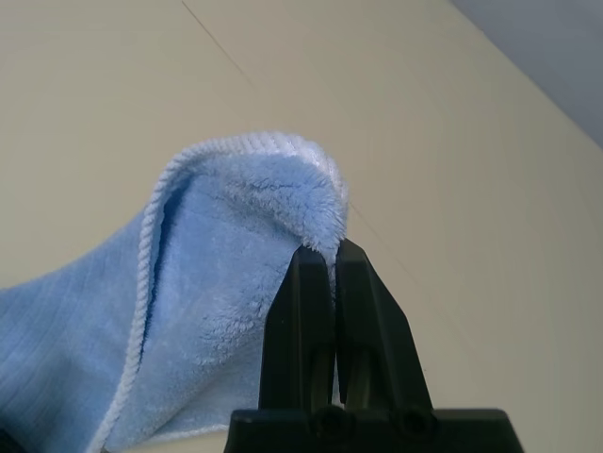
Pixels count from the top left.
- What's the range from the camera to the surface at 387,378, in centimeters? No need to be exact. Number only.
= 7
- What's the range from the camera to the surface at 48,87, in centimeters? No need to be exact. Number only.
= 35
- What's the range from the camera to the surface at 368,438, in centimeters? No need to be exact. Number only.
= 6
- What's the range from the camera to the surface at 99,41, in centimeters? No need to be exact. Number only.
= 38
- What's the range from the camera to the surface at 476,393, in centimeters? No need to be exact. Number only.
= 39
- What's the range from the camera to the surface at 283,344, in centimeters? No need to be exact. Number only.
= 8
